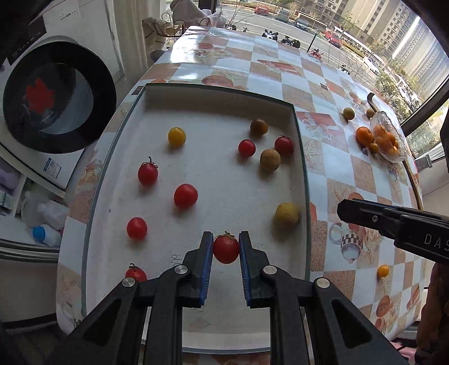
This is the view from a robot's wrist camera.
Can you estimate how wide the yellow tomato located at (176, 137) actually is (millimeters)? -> Roughly 21 millimeters
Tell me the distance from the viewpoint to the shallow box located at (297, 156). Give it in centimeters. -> Roughly 19.0 centimeters
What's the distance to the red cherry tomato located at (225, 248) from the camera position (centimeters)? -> Roughly 11.5 centimeters
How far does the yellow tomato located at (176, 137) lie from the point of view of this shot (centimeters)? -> Roughly 18.0 centimeters
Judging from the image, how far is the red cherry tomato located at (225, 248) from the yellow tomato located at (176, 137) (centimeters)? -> Roughly 13.2 centimeters
